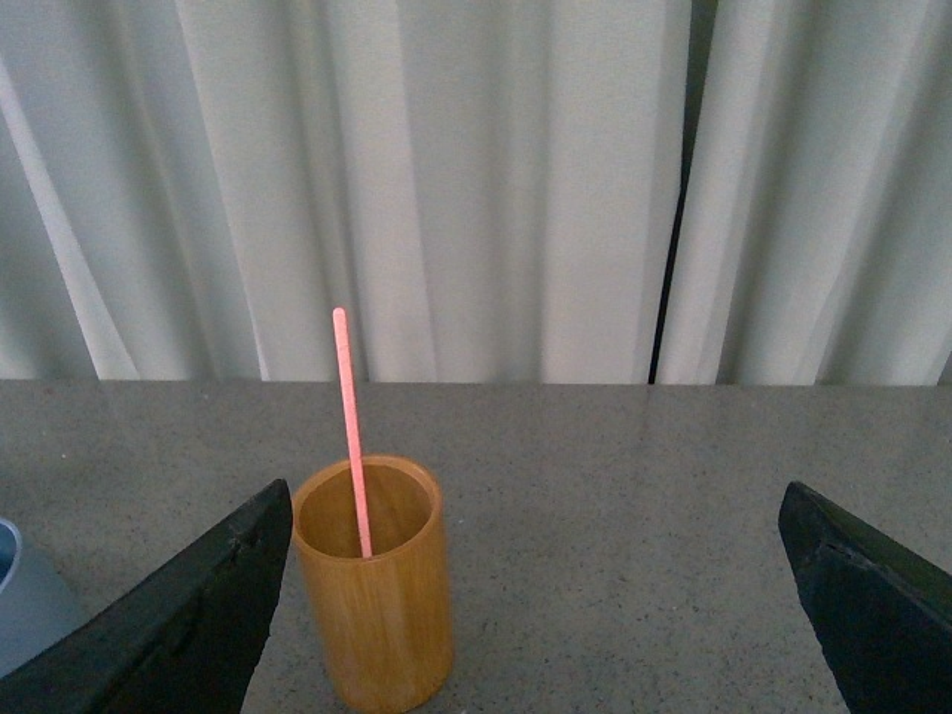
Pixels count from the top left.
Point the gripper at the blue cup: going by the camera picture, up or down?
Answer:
Down
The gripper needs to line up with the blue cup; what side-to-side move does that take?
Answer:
Left: 0.237 m
